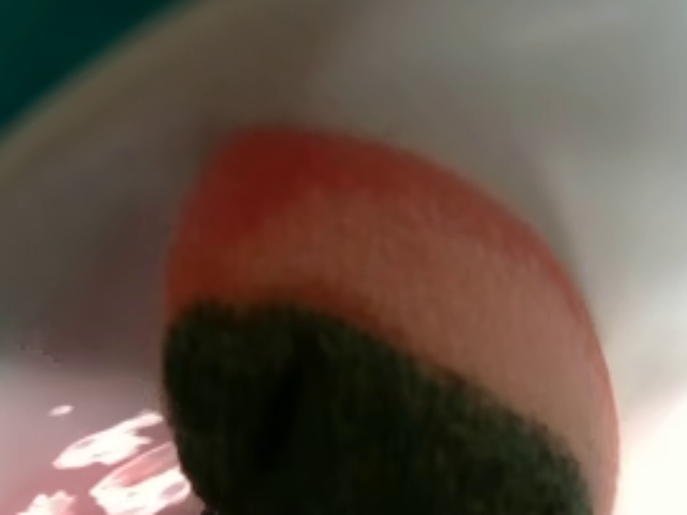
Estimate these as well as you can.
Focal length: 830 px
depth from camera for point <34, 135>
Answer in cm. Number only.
7.6
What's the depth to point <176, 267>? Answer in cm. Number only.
8.1
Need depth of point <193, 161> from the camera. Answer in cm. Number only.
7.9
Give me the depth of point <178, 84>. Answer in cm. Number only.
7.5
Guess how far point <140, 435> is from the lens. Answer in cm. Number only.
9.4
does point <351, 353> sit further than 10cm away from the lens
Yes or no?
no
